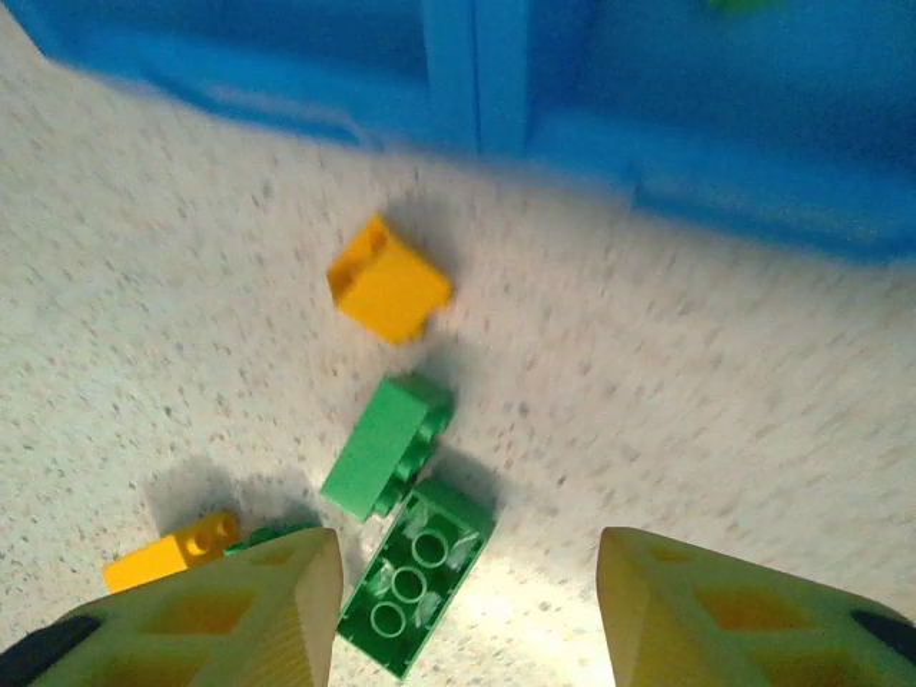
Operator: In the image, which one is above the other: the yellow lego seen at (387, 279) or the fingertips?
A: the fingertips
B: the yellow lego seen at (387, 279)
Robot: B: the yellow lego seen at (387, 279)
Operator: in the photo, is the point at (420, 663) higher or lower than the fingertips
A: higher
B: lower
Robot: B: lower
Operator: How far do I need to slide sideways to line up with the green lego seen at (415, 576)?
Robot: 1.8 cm to the left
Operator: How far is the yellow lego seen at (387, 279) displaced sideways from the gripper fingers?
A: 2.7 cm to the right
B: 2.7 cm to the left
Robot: B: 2.7 cm to the left
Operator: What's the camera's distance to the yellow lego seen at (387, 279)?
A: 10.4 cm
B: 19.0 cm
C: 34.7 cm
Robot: B: 19.0 cm
